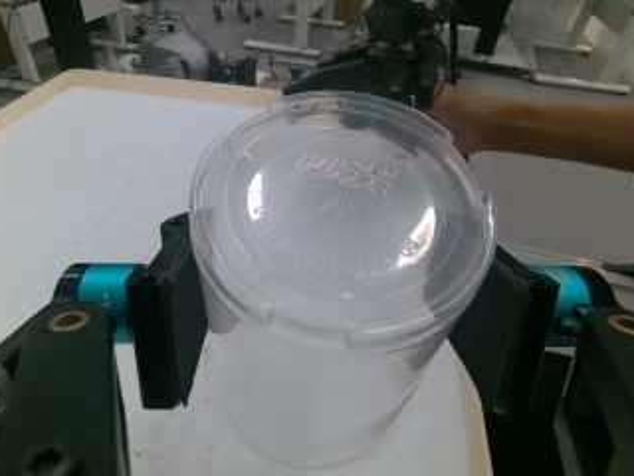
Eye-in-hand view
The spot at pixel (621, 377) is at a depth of 5.9 cm.
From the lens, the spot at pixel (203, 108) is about 56.9 cm away.
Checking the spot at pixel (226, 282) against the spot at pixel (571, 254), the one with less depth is the spot at pixel (226, 282).
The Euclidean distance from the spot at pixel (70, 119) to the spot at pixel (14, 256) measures 25.3 cm.
